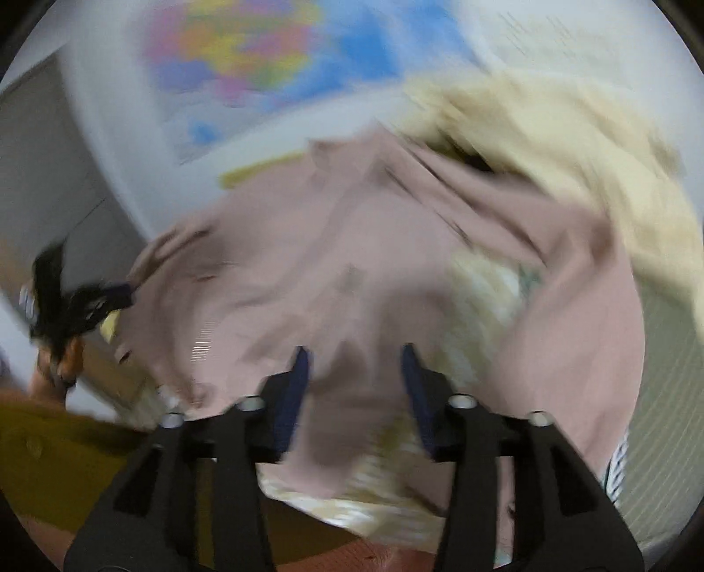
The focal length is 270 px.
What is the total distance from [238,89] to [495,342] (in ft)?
2.36

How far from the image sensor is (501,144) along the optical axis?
0.755 ft

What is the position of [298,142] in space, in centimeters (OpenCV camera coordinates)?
(-12.6, -34.2, 57.4)

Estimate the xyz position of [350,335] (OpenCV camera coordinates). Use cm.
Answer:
(-0.1, 3.9, 21.7)

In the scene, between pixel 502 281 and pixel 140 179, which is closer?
pixel 502 281

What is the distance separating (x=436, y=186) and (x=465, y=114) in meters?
0.11

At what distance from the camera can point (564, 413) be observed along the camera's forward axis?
0.399 ft

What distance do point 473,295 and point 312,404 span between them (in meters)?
0.15

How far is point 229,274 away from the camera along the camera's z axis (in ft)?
1.13

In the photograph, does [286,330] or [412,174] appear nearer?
[286,330]

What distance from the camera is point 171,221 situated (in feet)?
3.59

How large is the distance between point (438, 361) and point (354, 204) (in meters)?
0.25

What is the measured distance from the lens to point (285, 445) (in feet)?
0.23

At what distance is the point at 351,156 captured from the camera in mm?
468

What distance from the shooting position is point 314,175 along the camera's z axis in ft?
1.59

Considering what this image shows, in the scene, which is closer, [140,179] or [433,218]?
[433,218]

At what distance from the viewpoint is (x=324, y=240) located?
1.095 ft

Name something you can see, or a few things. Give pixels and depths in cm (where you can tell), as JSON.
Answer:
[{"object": "coat", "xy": [352, 264], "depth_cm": 28.2}, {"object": "map", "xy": [264, 53]}]
